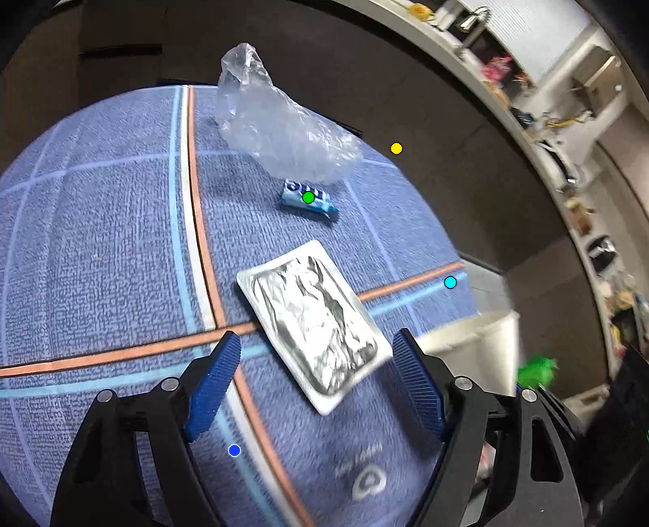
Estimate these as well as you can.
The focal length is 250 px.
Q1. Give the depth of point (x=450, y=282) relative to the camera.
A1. About 243 mm.

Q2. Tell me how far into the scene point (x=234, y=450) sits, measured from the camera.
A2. Point (x=234, y=450) sits about 102 mm away.

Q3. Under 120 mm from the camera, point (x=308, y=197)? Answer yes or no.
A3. no

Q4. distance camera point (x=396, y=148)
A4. 738 mm, roughly.

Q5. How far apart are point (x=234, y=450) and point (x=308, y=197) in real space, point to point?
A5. They're about 178 mm apart.

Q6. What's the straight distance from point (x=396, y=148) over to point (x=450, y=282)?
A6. The distance is about 668 mm.

